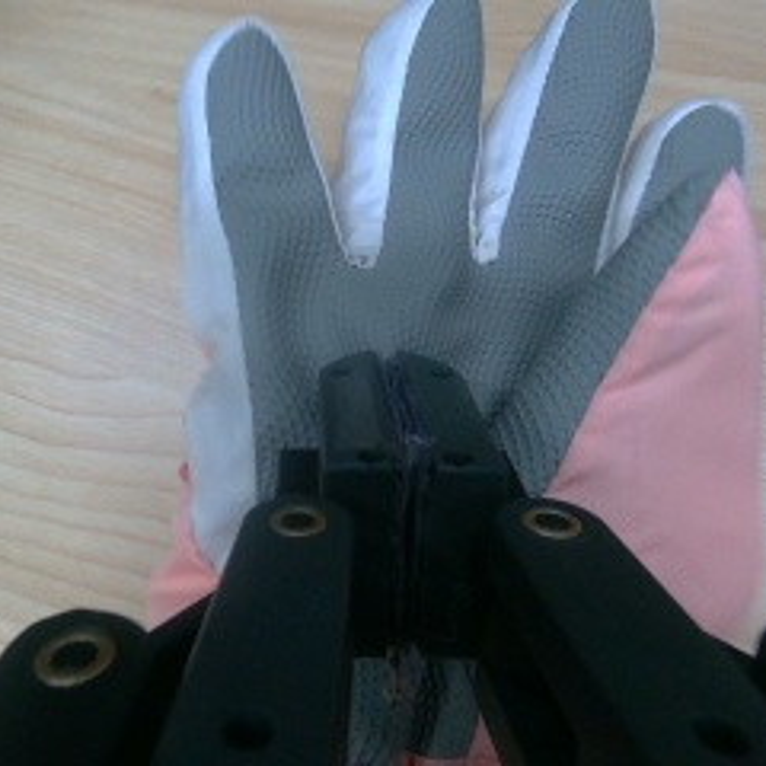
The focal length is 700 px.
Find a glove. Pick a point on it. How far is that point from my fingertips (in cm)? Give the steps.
Where the fingertips would meet: pixel (369, 422), depth: about 11.2 cm
Glove: pixel (537, 263), depth: about 15.4 cm
Ahead = object depth - fingertip depth = 15.4 - 11.2 = 4.2 cm
Right of the fingertips: about 4.1 cm
Down from the fingertips: about -3.3 cm
Distance = sqrt(ahead^2 + right^2 + down^2) = sqrt(4.2^2 + 4.1^2 + (-3.3)^2) = 6.7 cm
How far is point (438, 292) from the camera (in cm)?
15.3
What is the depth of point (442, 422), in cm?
8.7
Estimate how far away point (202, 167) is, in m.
0.145
